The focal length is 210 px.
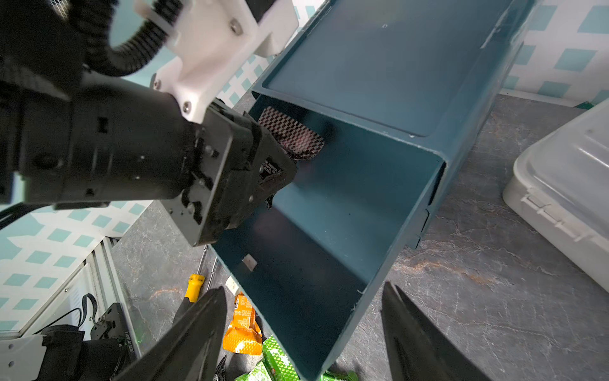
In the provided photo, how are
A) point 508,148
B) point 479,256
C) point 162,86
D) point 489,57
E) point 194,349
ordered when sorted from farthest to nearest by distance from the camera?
point 508,148 > point 479,256 > point 489,57 > point 162,86 > point 194,349

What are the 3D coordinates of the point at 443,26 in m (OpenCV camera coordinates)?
(0.112, -0.114, 0.166)

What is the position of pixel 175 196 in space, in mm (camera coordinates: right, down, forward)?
(-71, 6, 122)

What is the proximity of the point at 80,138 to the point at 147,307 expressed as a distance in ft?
1.584

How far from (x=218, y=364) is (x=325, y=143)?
34.3 centimetres

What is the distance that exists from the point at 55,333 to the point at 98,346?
82mm

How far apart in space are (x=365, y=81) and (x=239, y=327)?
35.7cm

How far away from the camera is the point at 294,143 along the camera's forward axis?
219 millimetres

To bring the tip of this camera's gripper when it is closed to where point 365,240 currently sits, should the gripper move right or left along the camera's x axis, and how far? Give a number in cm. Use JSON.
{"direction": "right", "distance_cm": 5.7}

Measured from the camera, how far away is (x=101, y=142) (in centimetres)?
8.5

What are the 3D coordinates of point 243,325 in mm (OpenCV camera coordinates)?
(-86, 202, 327)

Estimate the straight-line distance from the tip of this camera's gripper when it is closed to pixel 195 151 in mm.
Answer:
90

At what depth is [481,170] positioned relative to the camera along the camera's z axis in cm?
31.5

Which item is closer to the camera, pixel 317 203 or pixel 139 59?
pixel 139 59

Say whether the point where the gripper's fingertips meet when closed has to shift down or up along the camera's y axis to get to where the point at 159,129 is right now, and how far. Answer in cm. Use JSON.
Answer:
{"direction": "up", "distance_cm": 7.4}

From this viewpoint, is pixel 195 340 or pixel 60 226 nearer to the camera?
pixel 195 340

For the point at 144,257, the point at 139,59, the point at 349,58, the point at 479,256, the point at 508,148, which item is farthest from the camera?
the point at 144,257

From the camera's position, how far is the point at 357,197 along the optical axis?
0.666ft

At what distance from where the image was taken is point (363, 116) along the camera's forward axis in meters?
0.156

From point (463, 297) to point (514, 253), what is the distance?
0.265ft

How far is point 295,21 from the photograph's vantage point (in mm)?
132

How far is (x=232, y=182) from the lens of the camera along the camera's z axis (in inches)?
4.53

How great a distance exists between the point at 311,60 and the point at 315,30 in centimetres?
4.8

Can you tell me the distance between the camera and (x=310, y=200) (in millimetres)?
221

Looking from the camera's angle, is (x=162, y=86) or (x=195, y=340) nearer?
(x=195, y=340)

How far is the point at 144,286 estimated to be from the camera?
0.456m

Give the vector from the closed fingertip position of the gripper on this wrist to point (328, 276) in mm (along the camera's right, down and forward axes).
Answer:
(24, 23, 88)
